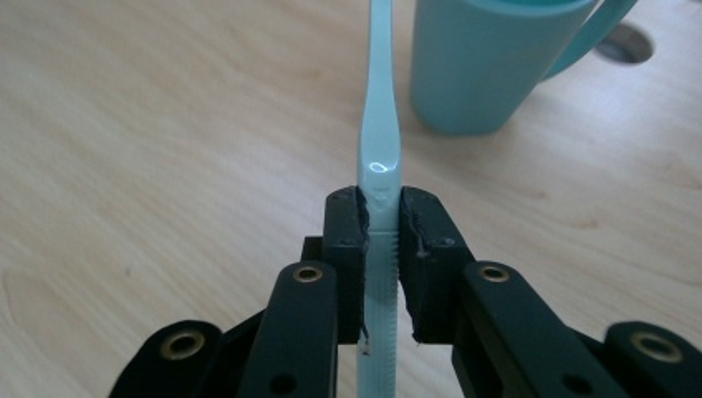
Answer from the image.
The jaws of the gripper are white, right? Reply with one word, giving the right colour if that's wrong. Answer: Black
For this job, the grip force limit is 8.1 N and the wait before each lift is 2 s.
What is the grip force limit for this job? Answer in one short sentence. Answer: The grip force limit is 8.1 N.
What's the distance between point [449, 30] and the toothbrush seen at [379, 125]? Answer: 10.1 centimetres
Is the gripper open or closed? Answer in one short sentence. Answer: The gripper is closed around a slim light blue object.
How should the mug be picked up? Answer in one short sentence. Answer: Take it by its handle and keep it upright.
camera to point [449, 30] distance pls Answer: 17.0 centimetres
Which is further into the scene, point [668, 282] or point [456, 249]? Answer: Point [668, 282]
Find the distance between the toothbrush seen at [379, 125] and the camera. Answer: 9.8 centimetres
